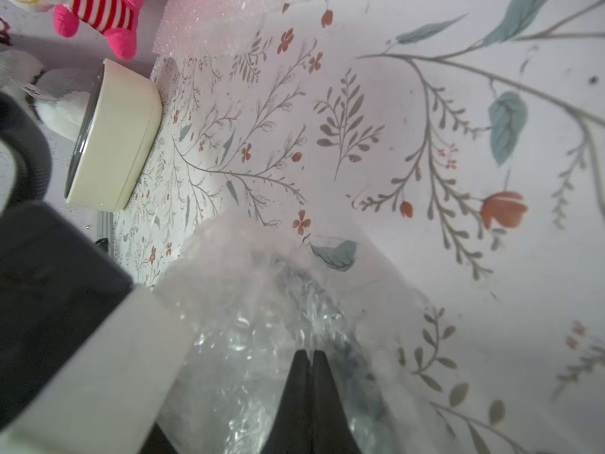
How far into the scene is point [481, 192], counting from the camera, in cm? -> Somewhere near 8.4 centimeters.
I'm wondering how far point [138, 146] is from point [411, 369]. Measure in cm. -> Roughly 41.8 centimeters.
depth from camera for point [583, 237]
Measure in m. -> About 0.066 meters.
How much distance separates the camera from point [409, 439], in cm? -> About 8.7 centimeters.
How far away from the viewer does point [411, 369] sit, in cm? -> Close to 9.0 centimeters.
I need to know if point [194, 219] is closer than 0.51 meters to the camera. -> Yes
